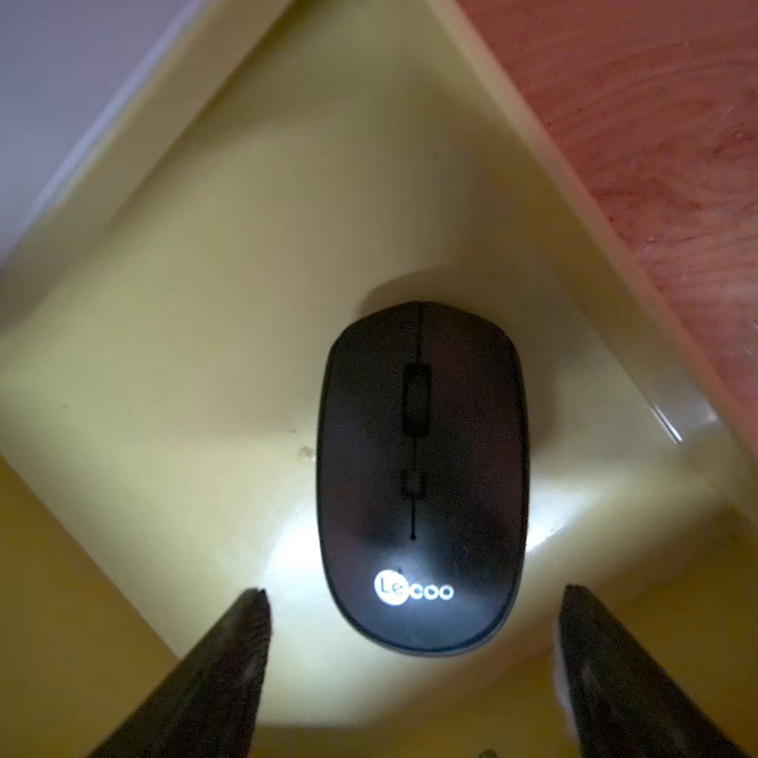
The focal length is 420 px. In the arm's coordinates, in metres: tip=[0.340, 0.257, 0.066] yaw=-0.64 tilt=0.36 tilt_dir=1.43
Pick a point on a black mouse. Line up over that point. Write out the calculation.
Black mouse: at (422, 478)
Spot straight below the gripper: (428, 586)
Error right in the picture ≈ -0.003 m
Error up in the picture ≈ 0.024 m
Picture right, in the arm's axes = (cos(yaw), sin(yaw)) = (cos(-0.64), sin(-0.64)) = (0.802, -0.597)
Picture up, in the arm's axes = (-sin(yaw), cos(yaw)) = (0.597, 0.802)
Move = error right × picture right + error up × picture up = -0.003 × (0.802, -0.597) + 0.024 × (0.597, 0.802) = (0.012, 0.021) m
New position = tip + move = (0.340, 0.257) + (0.012, 0.021) = (0.352, 0.278) m
Length of the move = √(0.012² + 0.021²) = 0.024 m
Already lined up (within 0.02 m)? 0.024 ≥ 0.02, so no
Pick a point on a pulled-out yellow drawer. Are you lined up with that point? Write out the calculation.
Pulled-out yellow drawer: at (138, 405)
Spot straight below the gripper: (428, 586)
Error right in the picture ≈ -0.109 m
Error up in the picture ≈ 0.030 m
Picture right, in the arm's axes = (cos(yaw), sin(yaw)) = (cos(-0.64), sin(-0.64)) = (0.802, -0.597)
Picture up, in the arm's axes = (-sin(yaw), cos(yaw)) = (0.597, 0.802)
Move = error right × picture right + error up × picture up = -0.109 × (0.802, -0.597) + 0.030 × (0.597, 0.802) = (-0.070, 0.089) m
New position = tip + move = (0.340, 0.257) + (-0.070, 0.089) = (0.270, 0.346) m
Length of the move = √((-0.070)² + 0.089²) = 0.113 m
Lined up (within 0.02 m)? 0.113 ≥ 0.02, so no
